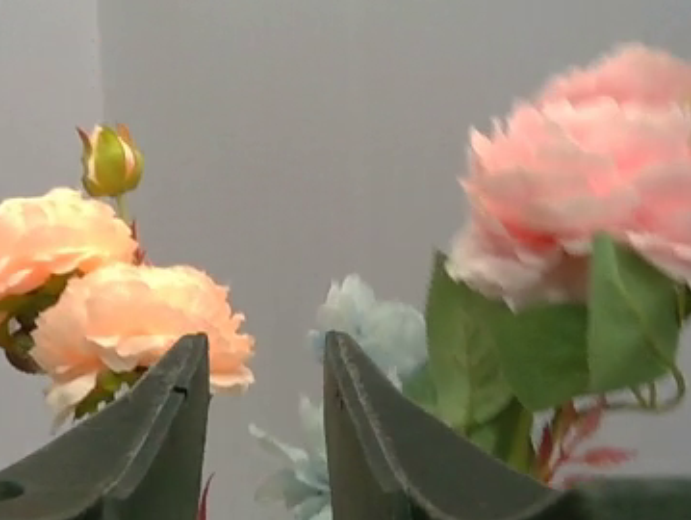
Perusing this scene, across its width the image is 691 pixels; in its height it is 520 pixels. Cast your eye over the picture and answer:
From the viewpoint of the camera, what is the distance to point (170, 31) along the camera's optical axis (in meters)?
0.746

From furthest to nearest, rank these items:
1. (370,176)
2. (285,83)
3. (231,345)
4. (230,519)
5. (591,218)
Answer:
(230,519), (285,83), (370,176), (231,345), (591,218)

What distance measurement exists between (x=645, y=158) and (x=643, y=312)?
0.123 ft

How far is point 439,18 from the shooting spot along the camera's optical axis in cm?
52.6

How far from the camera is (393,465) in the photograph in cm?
8.3

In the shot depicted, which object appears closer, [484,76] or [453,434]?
[453,434]

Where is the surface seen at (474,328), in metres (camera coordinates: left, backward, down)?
(-0.033, -0.202, 0.018)

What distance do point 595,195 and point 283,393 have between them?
0.527 meters

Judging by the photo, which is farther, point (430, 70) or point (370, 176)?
point (370, 176)

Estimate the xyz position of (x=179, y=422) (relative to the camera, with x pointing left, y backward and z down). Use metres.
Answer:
(0.022, -0.097, 0.021)

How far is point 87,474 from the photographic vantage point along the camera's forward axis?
0.077 metres

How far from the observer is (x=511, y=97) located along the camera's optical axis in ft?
1.626

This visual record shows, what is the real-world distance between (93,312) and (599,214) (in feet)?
0.509

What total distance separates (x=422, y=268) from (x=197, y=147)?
291 millimetres

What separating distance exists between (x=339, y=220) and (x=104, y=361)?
386mm

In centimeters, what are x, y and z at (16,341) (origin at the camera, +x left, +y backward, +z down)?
(12.0, -26.5, 3.0)

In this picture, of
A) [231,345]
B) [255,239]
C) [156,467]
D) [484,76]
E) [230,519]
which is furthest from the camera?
[230,519]

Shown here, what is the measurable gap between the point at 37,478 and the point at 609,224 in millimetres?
152

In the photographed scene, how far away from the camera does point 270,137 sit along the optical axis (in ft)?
2.160

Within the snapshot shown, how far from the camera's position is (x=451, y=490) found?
75mm

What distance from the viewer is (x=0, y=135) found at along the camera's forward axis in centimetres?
76.5

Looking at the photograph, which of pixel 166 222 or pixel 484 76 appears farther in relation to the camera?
pixel 166 222

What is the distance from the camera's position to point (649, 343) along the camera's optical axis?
0.186 metres
